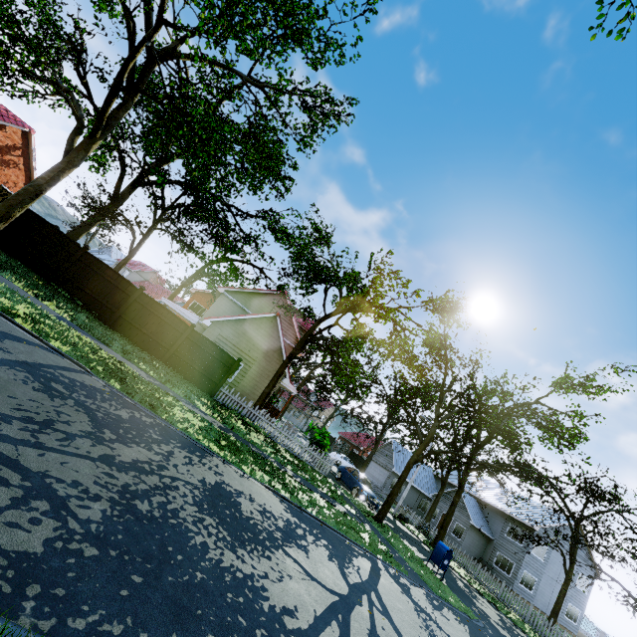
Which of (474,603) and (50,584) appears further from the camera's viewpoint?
(474,603)

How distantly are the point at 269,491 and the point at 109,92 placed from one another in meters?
12.5

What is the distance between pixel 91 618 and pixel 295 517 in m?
6.66

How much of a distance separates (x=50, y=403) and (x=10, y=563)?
11.2 ft

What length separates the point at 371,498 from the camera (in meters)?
19.9

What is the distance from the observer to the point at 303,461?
17797 mm

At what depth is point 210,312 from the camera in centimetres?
2547

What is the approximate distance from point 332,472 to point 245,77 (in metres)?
27.4

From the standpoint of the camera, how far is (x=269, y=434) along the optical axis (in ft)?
60.7

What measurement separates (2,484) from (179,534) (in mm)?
2102

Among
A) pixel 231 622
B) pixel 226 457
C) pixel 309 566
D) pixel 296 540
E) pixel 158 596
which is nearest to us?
pixel 158 596

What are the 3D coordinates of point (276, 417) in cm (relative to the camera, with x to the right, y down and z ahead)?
(-351, 822, 2644)

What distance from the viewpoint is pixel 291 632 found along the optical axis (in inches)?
154

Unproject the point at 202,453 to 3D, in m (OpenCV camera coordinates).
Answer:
(-2.96, 3.45, 8.14)

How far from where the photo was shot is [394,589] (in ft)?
27.2

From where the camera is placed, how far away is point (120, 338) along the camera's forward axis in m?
14.4

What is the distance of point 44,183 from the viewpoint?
9.50m

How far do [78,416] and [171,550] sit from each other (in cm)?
302

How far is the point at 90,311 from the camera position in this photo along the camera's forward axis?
49.8 feet

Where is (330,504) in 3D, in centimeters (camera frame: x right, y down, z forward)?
(50, 748, 1284)

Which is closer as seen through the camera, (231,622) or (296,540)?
(231,622)

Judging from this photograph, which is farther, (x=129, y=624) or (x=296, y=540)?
(x=296, y=540)

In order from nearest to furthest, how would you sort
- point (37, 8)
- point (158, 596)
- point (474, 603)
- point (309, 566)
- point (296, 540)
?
point (158, 596) < point (309, 566) < point (296, 540) < point (474, 603) < point (37, 8)
